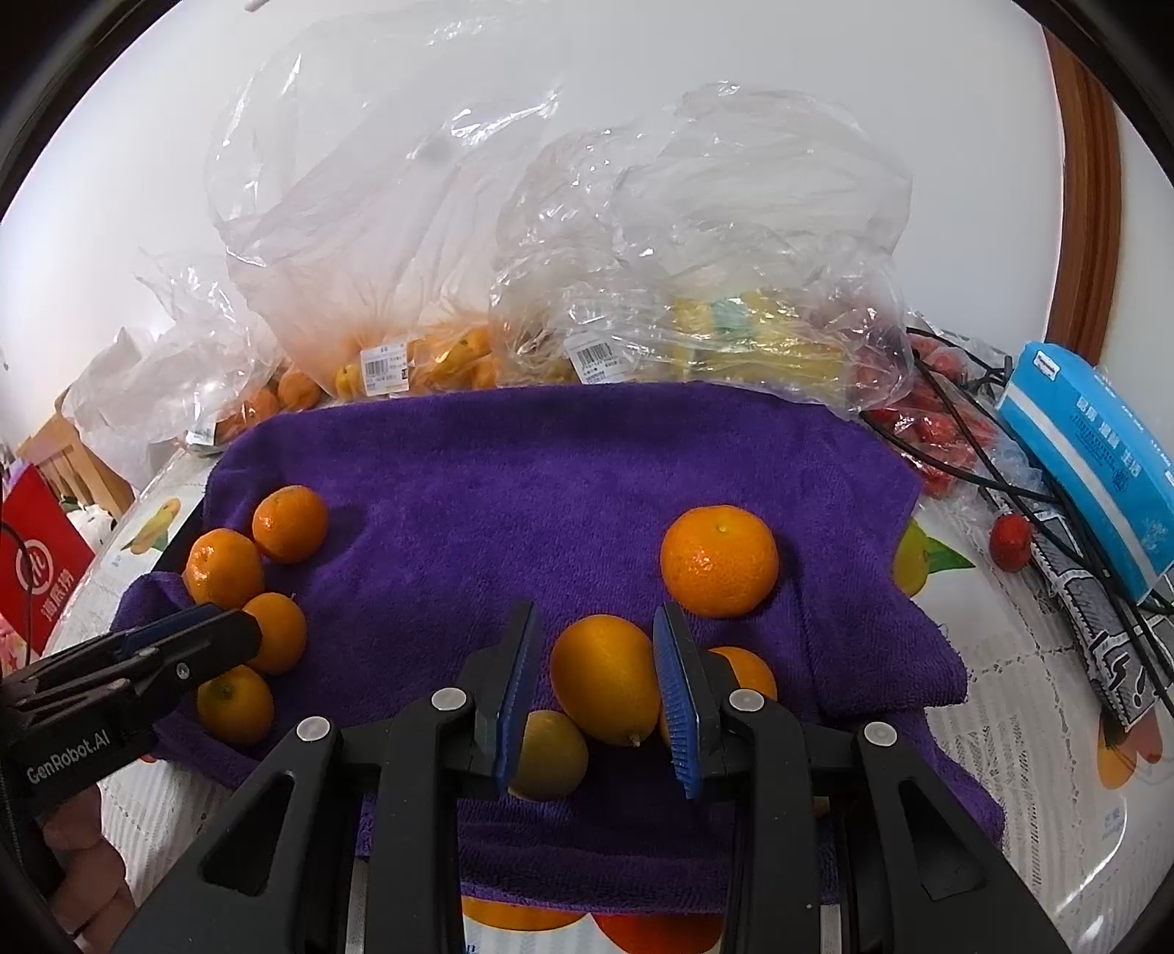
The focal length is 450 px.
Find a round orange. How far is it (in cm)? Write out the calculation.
Location: (720, 561)
Endpoints: (659, 562), (779, 562)
Size in the image = 779 − 659 = 120 px
True size ≈ 4.1 cm
Distance = focal length × true size ÷ size in the image = 450 × 4.1 ÷ 120 = 15.4 cm
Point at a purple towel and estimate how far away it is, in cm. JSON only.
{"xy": [513, 470], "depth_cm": 22.9}
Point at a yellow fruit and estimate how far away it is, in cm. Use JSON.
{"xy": [551, 756], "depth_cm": 10.3}
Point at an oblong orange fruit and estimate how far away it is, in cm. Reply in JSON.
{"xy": [604, 678], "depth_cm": 11.0}
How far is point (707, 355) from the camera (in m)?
0.212
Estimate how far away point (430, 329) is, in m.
0.274
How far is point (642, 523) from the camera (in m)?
0.193
